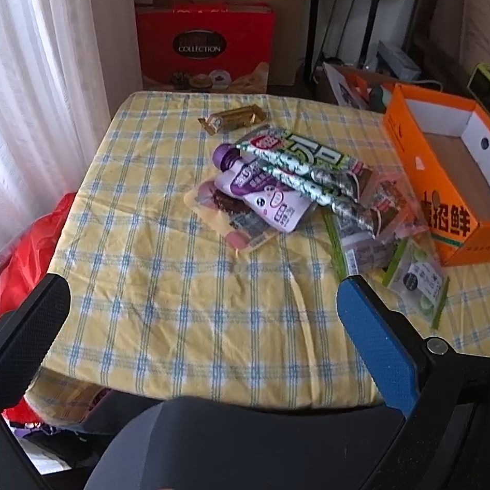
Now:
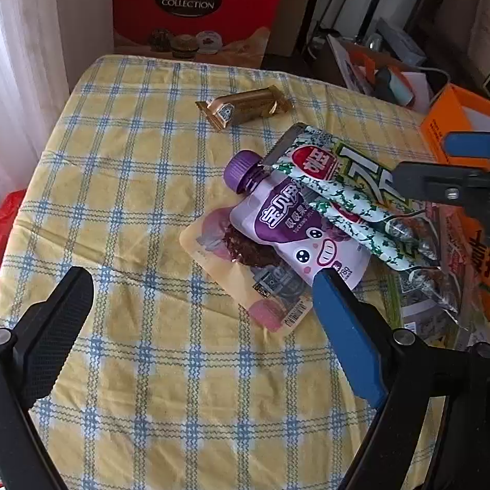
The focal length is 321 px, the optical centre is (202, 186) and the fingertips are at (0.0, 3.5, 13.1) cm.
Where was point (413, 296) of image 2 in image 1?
[349, 230]
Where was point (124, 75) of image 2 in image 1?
[149, 104]
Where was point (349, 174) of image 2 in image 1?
[290, 149]
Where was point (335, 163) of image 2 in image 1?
[281, 143]
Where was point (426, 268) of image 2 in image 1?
[346, 202]
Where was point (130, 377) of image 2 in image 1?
[145, 277]
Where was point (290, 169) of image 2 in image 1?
[247, 146]
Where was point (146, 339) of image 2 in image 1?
[159, 255]
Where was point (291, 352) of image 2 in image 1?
[254, 264]
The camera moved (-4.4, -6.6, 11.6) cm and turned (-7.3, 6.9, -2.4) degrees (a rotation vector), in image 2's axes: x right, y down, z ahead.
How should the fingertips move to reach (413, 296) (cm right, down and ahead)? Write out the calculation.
Same point in image 1: (349, 230)
Lens distortion: too large to triangulate
Estimated depth: about 17.6 cm
Right of the camera: about 14.5 cm
Down from the camera: about 7.6 cm
From the fingertips = (right, down, depth) - fingertips = (14.5, 7.6, 17.6) - (0.0, 3.5, 13.1) = (14.5, 4.1, 4.5) cm
Would closing now pinch that exact spot? no
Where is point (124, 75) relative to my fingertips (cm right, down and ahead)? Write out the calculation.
Same point in image 1: (149, 104)
Lens distortion: too large to triangulate
Estimated depth: about 30.8 cm
Right of the camera: about -8.0 cm
Down from the camera: about -11.4 cm
From the fingertips = (right, down, depth) - fingertips = (-8.0, -11.4, 30.8) - (0.0, 3.5, 13.1) = (-8.0, -14.9, 17.7) cm
Would closing now pinch that exact spot? no
